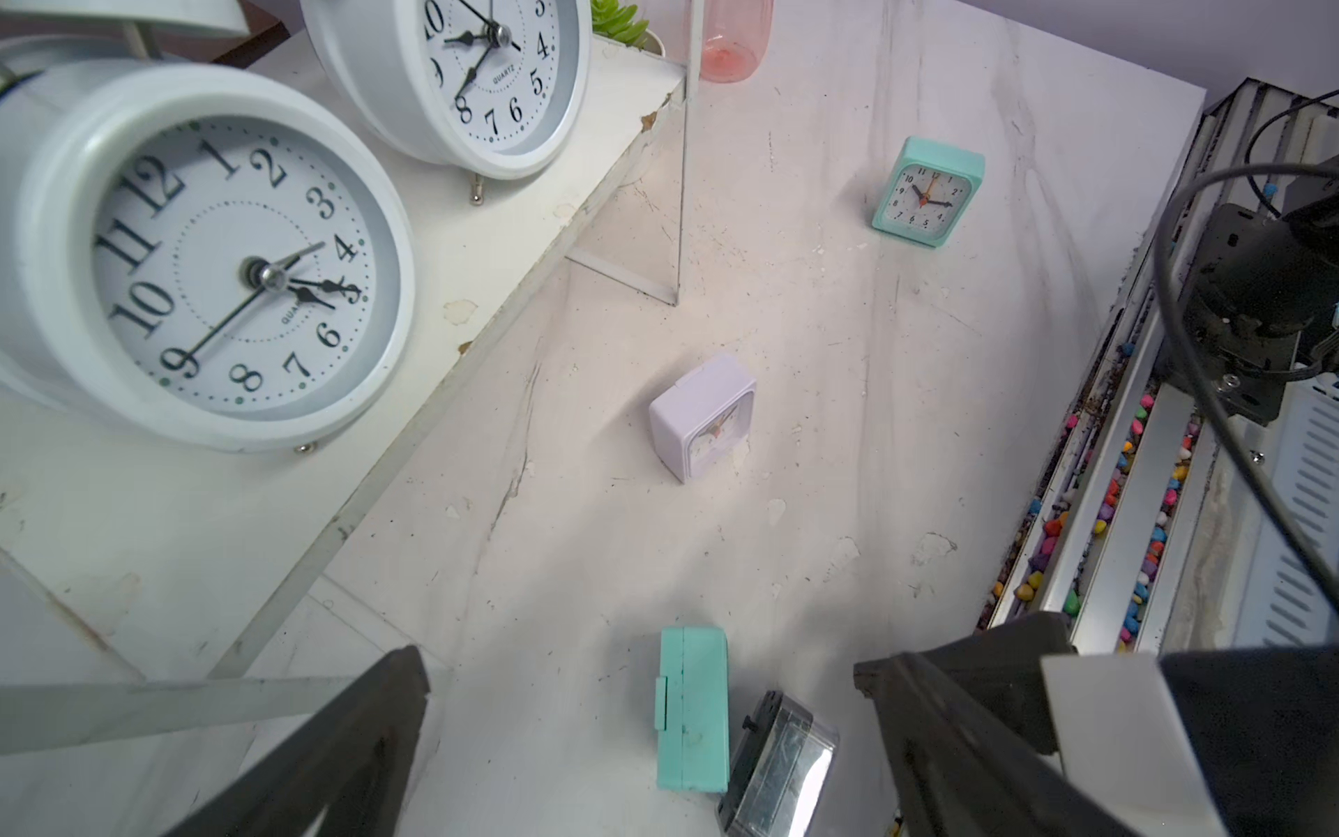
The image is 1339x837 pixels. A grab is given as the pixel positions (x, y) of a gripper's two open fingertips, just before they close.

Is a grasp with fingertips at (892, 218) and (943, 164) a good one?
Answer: Yes

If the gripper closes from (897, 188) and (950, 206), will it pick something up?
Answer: No

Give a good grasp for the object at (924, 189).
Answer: [[868, 183], [979, 208]]

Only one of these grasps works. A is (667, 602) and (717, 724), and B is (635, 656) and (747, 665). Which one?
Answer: B

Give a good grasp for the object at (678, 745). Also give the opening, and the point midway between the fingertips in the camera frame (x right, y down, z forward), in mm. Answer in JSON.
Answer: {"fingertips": [[633, 695], [743, 704]], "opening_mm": 55, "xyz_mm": [15, 134, 234]}

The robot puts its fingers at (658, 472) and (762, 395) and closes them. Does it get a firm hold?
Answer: Yes

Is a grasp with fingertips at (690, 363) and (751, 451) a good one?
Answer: Yes

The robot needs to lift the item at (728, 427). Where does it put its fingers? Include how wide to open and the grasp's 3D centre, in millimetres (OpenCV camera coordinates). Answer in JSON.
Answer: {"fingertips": [[683, 357], [716, 492]], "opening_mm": 90, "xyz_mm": [26, 4, 297]}

